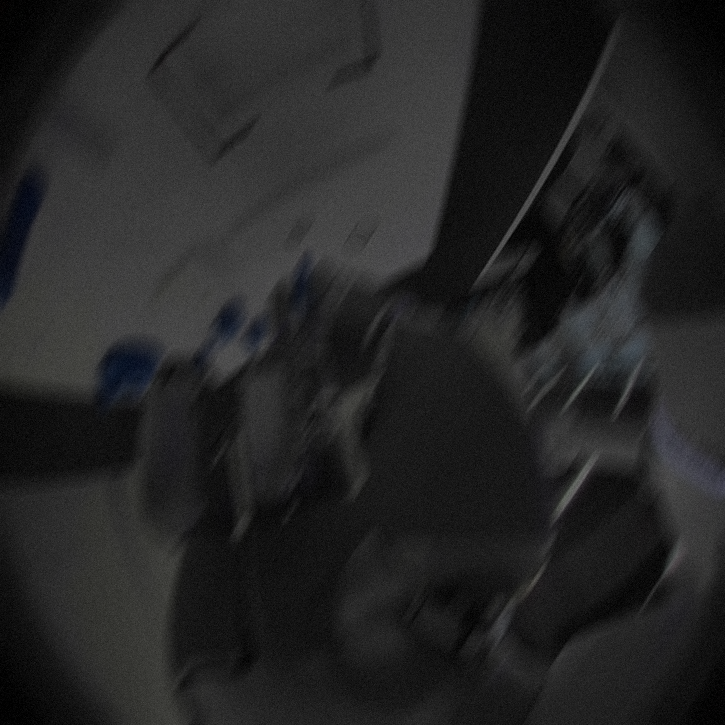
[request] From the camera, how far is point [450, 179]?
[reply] Approx. 0.152 meters
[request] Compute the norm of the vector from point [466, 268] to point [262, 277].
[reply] Approx. 0.332 meters
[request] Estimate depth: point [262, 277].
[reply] Approx. 0.151 meters
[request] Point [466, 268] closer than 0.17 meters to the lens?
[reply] Nope
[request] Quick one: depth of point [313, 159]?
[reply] Approx. 0.095 meters
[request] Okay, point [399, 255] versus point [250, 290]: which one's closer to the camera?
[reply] Point [250, 290]
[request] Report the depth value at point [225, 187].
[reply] Approx. 0.084 meters
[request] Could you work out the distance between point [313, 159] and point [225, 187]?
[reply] Approx. 0.046 meters
